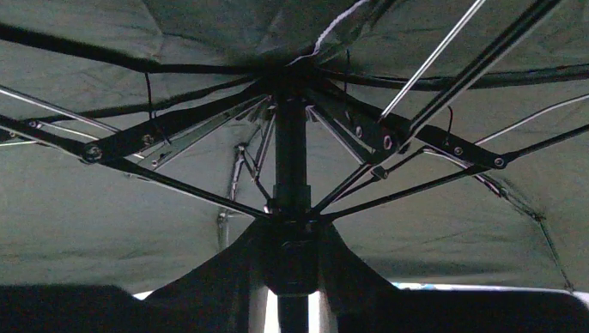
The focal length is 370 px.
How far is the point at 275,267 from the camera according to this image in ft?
0.435

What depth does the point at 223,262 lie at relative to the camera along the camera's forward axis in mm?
96

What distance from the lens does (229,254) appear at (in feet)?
0.331

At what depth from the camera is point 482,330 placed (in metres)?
0.031

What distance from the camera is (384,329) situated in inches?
1.23

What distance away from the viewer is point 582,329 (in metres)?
0.031

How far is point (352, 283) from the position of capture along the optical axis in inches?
3.17

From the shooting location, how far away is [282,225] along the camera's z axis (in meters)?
0.141

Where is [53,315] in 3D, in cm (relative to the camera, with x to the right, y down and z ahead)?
(-2.1, 1.3, 3.3)

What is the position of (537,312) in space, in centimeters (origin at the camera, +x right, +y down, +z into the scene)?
(2.2, 1.3, 3.2)

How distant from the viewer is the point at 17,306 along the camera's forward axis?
34 mm

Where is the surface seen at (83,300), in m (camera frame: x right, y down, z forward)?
(-0.019, 0.012, 0.034)
